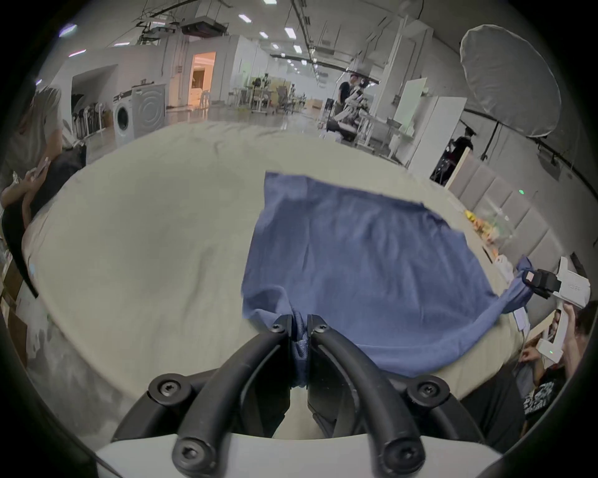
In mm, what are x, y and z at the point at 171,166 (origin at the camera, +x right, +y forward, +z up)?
(-365, 393, 211)

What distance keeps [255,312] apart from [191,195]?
0.930 feet

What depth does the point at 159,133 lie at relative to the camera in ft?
2.026

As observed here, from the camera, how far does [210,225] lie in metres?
0.276

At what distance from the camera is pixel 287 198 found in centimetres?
34.3

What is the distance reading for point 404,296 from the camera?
0.825 feet

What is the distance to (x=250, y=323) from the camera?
0.600ft

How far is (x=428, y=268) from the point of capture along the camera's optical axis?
12.43 inches

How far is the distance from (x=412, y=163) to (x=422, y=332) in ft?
11.942

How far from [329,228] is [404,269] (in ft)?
0.533

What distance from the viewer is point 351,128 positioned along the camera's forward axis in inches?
129.27

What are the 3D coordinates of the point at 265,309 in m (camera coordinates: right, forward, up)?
(-0.038, 0.187, -0.078)

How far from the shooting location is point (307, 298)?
0.208 meters

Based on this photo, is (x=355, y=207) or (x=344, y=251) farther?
(x=355, y=207)

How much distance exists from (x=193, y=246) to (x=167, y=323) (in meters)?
0.121

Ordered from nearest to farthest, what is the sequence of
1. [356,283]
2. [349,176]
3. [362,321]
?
[362,321] < [356,283] < [349,176]

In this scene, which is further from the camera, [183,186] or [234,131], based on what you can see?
[234,131]

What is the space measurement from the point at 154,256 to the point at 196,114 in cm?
525.1

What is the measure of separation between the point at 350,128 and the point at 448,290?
4.016 meters

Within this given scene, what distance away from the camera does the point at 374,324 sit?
199 millimetres

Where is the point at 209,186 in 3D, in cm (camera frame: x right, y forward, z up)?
(-20.0, 35.0, 11.7)

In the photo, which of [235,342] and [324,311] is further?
[324,311]

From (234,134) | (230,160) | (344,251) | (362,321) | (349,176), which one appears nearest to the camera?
(362,321)
